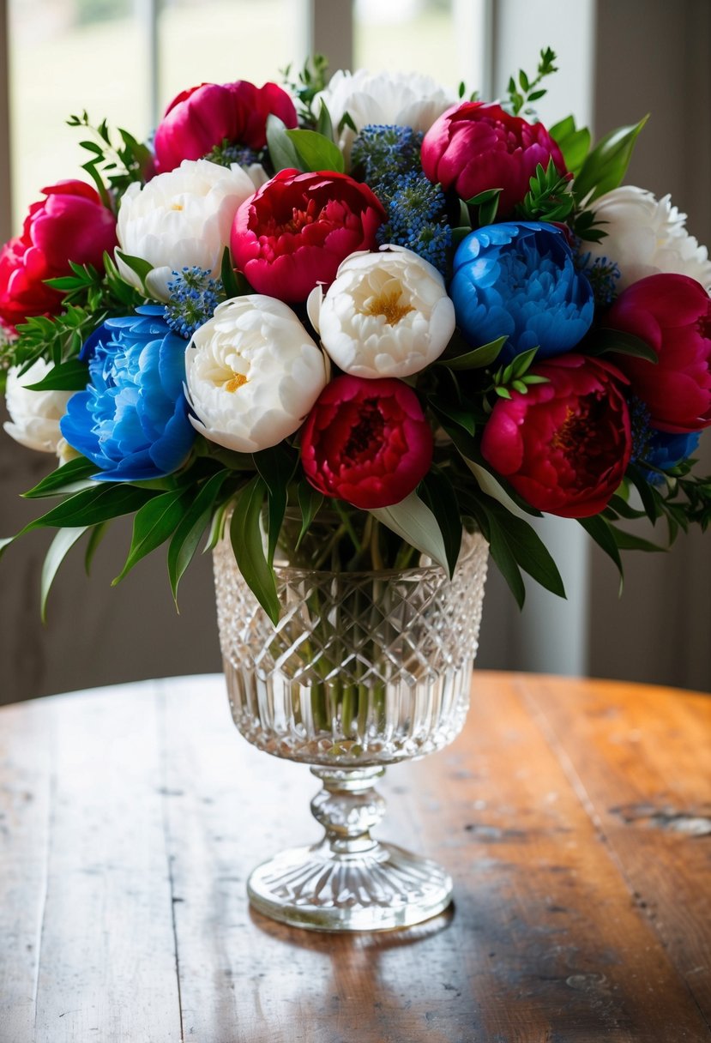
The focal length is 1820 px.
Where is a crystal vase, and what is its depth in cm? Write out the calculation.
Position in the image: (352, 718)
Edge pixels: (342, 927), (358, 574)
Apparent span = √((358 - 342)² + (927 - 574)²) = 353 px
Real span ≈ 23.2 cm
Depth = focal length · real span / apparent span = 1820 · 23.2 / 353 = 119.6 cm
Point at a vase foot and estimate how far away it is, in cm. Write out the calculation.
Position in the image: (349, 889)
Edge pixels: (247, 887), (451, 889)
Apparent span = √((451 - 247)² + (889 - 887)²) = 204 px
Real span ≈ 13.8 cm
Depth = focal length · real span / apparent span = 1820 · 13.8 / 204 = 123.1 cm
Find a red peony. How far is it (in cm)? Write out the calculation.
Position in the image: (563, 436)
Edge pixels: (538, 509), (590, 358)
Apparent span = √((590 - 538)² + (509 - 358)²) = 160 px
Real span ≈ 8.9 cm
Depth = focal length · real span / apparent span = 1820 · 8.9 / 160 = 101.2 cm
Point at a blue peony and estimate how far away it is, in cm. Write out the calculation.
Position in the image: (132, 400)
Edge pixels: (126, 481), (139, 308)
Apparent span = √((139 - 126)² + (481 - 308)²) = 173 px
Real span ≈ 10.1 cm
Depth = focal length · real span / apparent span = 1820 · 10.1 / 173 = 106.3 cm
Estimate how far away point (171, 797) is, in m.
1.396
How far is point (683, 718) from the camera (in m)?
1.581
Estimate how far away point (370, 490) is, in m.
1.024
